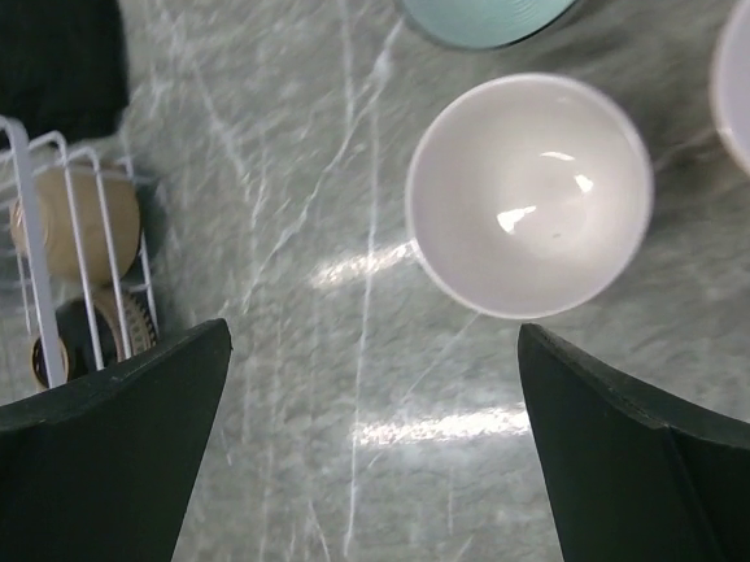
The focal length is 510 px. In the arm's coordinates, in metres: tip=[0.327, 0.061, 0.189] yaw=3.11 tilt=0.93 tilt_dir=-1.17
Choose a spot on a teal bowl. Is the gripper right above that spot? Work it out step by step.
Teal bowl: at (466, 4)
Where the gripper would land: (495, 296)
Error right in the image: about -0.030 m
Error up in the image: about 0.159 m
Image right, in the arm's axes = (cos(yaw), sin(yaw)) = (cos(3.11), sin(3.11)) = (-1.000, 0.032)
Image up, in the arm's axes = (-sin(yaw), cos(yaw)) = (-0.032, -1.000)
Move = error right * image right + error up * image up = -0.030 * (-1.000, 0.032) + 0.159 * (-0.032, -1.000) = (0.025, -0.160) m
New position = tip + move = (0.327, 0.061) + (0.025, -0.160) = (0.352, -0.099) m
Length of the move = sqrt(0.025^2 + (-0.160)^2) = 0.162 m
Lined up (within 0.02 m)? 0.162 >= 0.02, so no
